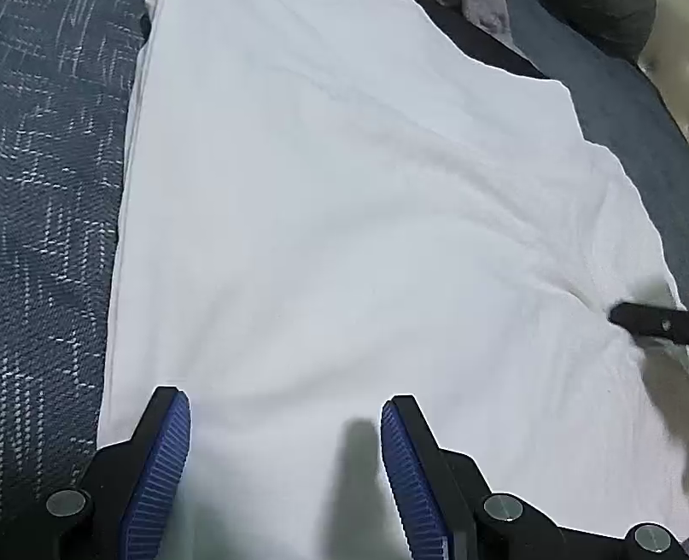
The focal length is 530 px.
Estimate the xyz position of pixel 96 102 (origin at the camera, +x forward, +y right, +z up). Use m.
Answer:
(0.150, -0.078, 0.057)

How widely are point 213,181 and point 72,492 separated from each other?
0.332 ft

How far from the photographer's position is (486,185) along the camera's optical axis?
252 mm

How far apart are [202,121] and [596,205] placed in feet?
0.998

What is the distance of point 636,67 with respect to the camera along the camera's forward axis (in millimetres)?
1018

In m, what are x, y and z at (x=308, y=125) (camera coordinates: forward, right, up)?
(0.187, -0.012, 0.056)

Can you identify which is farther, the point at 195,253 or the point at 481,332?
the point at 481,332

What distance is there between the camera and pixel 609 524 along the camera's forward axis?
0.206 m

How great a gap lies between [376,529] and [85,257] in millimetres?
103

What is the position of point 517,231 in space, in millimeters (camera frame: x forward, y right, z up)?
(252, 86, 23)

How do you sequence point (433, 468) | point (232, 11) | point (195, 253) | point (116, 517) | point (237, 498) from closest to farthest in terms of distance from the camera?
1. point (116, 517)
2. point (433, 468)
3. point (237, 498)
4. point (195, 253)
5. point (232, 11)

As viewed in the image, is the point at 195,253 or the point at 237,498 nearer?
the point at 237,498

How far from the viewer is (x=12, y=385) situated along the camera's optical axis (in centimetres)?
9.8

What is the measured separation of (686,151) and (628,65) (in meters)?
0.232

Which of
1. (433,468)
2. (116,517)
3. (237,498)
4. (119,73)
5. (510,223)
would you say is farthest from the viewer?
(510,223)

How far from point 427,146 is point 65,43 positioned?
6.14 inches

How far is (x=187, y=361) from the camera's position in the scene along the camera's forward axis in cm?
12.2

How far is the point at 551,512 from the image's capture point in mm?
182

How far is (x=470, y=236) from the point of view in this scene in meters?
0.221

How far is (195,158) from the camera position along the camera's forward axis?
0.150m

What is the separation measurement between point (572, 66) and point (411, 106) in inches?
23.67

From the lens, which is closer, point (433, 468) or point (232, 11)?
point (433, 468)

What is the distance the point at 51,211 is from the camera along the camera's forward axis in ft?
0.404
